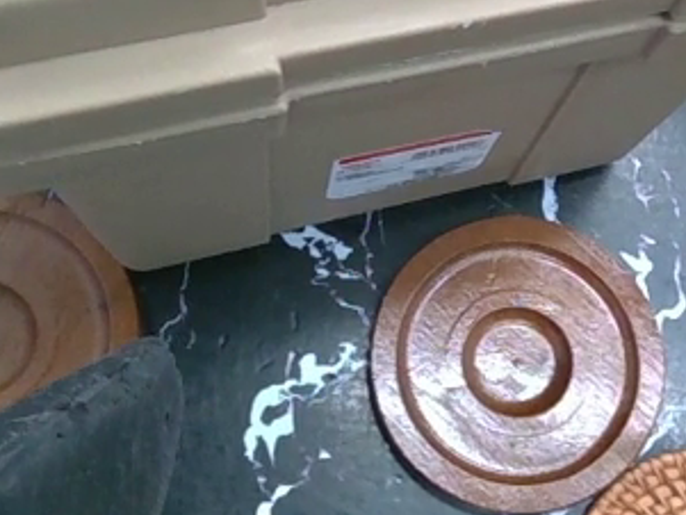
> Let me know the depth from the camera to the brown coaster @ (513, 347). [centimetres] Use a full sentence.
The brown coaster @ (513, 347) has a depth from the camera of 36.7 centimetres.
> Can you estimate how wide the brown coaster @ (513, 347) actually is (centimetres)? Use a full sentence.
To fit around the brown coaster @ (513, 347), the fingers should spread 10.9 centimetres.
